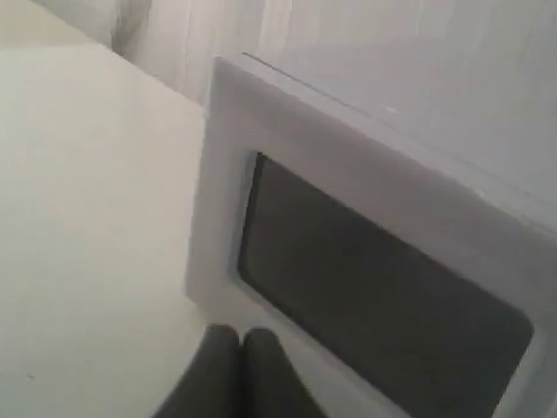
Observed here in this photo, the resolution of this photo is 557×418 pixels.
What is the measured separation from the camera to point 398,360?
0.420 m

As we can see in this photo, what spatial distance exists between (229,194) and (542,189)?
9.45 inches

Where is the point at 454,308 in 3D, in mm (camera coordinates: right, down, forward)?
(104, 59, 370)

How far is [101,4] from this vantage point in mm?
1387

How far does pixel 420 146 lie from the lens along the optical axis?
0.367 metres

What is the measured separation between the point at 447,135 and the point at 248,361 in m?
0.327

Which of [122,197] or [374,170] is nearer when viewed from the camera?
[374,170]

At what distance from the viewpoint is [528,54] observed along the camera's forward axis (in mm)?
712

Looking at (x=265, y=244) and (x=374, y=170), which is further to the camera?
(x=265, y=244)

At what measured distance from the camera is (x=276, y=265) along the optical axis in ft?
1.614

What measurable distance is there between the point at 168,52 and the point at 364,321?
0.924 m

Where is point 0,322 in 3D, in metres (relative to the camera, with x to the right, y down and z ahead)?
(-0.261, 0.107, 0.560)

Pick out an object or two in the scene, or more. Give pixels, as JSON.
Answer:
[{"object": "door window", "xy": [378, 297]}]

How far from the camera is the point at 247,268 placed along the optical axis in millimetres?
523

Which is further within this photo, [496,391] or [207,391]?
[496,391]

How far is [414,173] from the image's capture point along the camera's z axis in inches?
13.63

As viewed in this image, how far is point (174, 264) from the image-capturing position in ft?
2.222

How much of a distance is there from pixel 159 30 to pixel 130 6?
0.123 meters
